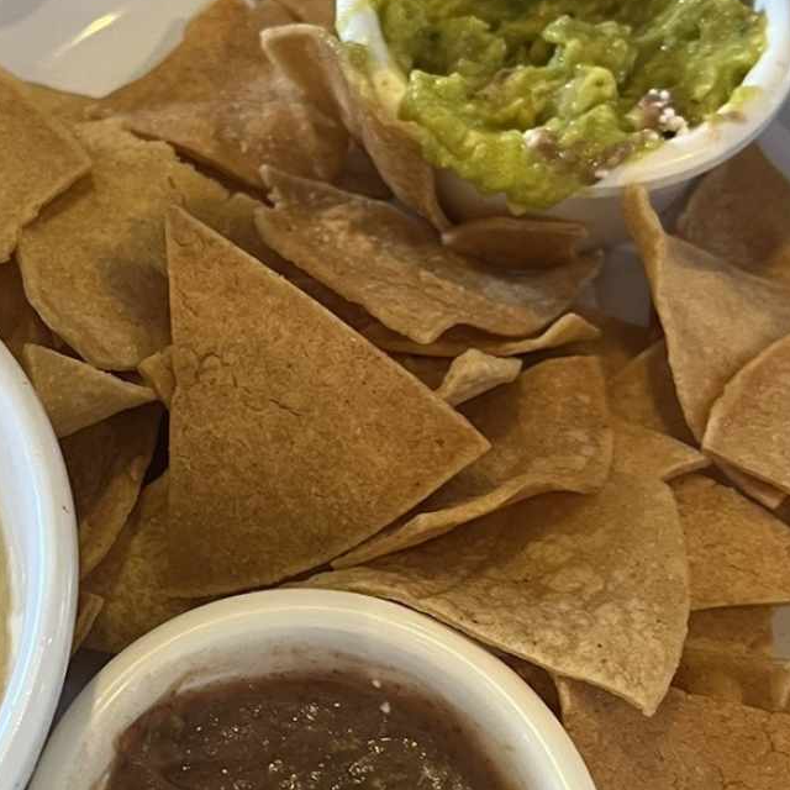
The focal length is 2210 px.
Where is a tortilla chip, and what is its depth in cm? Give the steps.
Pixel: (558, 583)
Opposite edges: (315, 577), (685, 595)
Size in the image = sqrt((685 - 315)^2 + (595 - 577)^2) = 370 px
Real size ≈ 5.6 cm
Distance from the camera = focal length * real size / size in the image = 2210 * 5.6 / 370 = 33.4 cm
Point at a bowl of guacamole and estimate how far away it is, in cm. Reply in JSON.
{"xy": [572, 19], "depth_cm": 37.8}
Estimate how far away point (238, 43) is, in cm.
39.1
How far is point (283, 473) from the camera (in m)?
0.341
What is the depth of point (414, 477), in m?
0.337
